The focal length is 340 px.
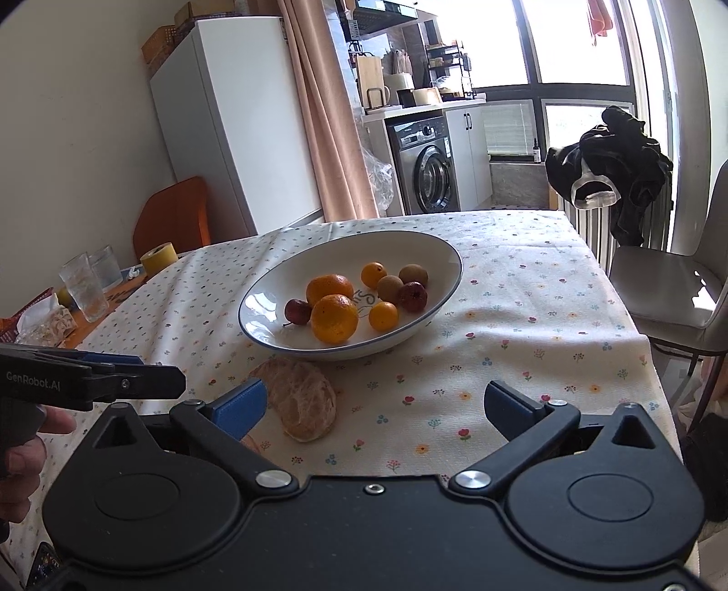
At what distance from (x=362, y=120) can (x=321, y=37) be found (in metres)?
0.50

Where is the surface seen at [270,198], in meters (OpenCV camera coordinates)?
(-0.375, -0.373, 1.165)

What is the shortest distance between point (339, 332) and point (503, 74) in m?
2.91

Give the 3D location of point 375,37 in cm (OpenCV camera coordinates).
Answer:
(1.8, -219.6, 221.7)

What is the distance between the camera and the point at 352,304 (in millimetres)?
274

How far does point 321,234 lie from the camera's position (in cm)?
55.5

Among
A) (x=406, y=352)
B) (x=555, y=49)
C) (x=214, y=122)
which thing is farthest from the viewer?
(x=555, y=49)

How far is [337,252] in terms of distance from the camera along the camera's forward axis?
1.289 feet

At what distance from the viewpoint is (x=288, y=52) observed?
1.05 meters

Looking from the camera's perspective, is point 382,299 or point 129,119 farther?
point 129,119

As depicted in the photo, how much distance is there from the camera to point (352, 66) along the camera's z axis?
147.4 centimetres

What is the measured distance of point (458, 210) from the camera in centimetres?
222.5

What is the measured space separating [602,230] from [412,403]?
1.16m

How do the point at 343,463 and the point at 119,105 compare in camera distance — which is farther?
the point at 119,105

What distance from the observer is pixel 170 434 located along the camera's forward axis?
0.07 m

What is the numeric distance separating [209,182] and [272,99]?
1.307ft

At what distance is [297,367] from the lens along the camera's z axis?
24.3 centimetres

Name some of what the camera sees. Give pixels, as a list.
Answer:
- grey chair (674, 296)
